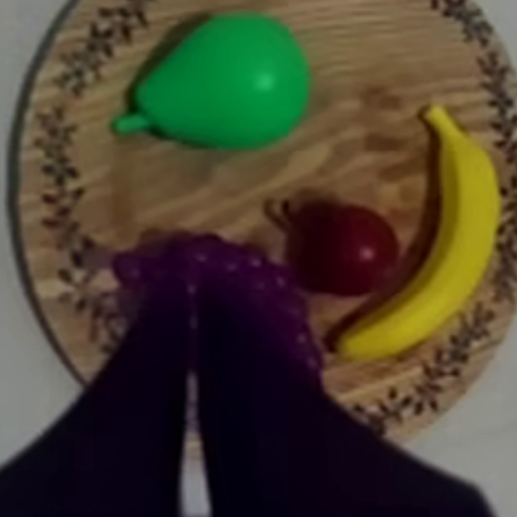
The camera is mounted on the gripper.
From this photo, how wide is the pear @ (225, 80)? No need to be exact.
9 centimeters.
